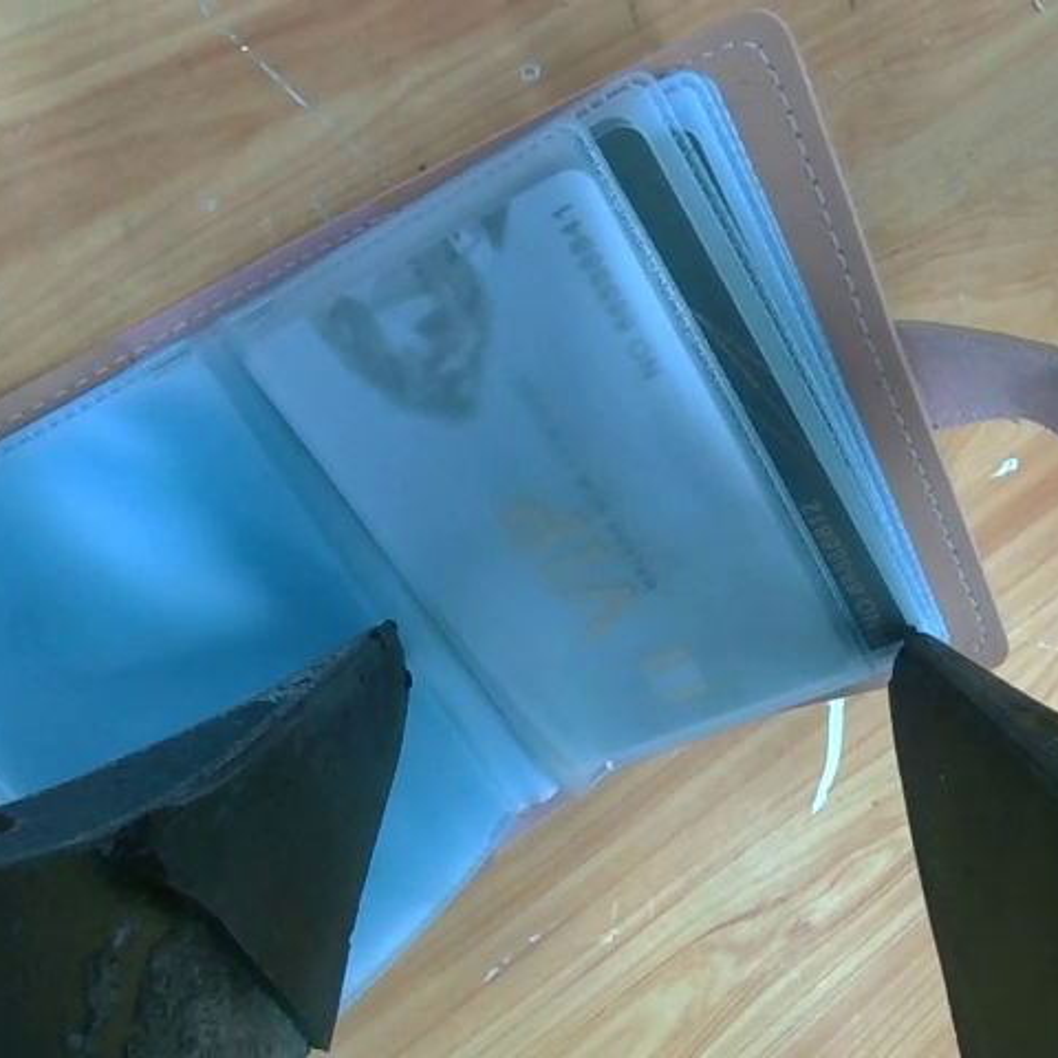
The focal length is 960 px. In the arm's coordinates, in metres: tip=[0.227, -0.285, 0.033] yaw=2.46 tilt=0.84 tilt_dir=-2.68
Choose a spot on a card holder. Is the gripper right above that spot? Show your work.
Card holder: pixel (525, 428)
Spot straight below the gripper: (647, 649)
Gap right in the picture ≈ -0.023 m
Gap up in the picture ≈ 0.034 m
Picture right, in the arm's axes = (cos(yaw), sin(yaw)) = (cos(2.46), sin(2.46)) = (-0.777, 0.630)
Picture up, in the arm's axes = (-sin(yaw), cos(yaw)) = (-0.630, -0.777)
Move = gap right * picture right + gap up * picture up = -0.023 * (-0.777, 0.630) + 0.034 * (-0.630, -0.777) = (-0.004, -0.041) m
Target = tip + move = (0.227, -0.285) + (-0.004, -0.041) = (0.223, -0.326) m
Length of the move = sqrt((-0.004)^2 + (-0.041)^2) = 0.041 m
Lined up (within 0.02 m)? 0.041 >= 0.02, so no
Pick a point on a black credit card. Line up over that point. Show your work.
Black credit card: pixel (629, 153)
Spot straight below the gripper: (647, 649)
Gap right in the picture ≈ -0.015 m
Gap up in the picture ≈ 0.068 m
Picture right, in the arm's axes = (cos(yaw), sin(yaw)) = (cos(2.46), sin(2.46)) = (-0.777, 0.630)
Picture up, in the arm's axes = (-sin(yaw), cos(yaw)) = (-0.630, -0.777)
Move = gap right * picture right + gap up * picture up = -0.015 * (-0.777, 0.630) + 0.068 * (-0.630, -0.777) = (-0.031, -0.062) m
Target = tip + move = (0.227, -0.285) + (-0.031, -0.062) = (0.196, -0.347) m
Length of the move = sqrt((-0.031)^2 + (-0.062)^2) = 0.069 m
Lined up to begin with (within 0.02 m)? 0.069 >= 0.02, so no
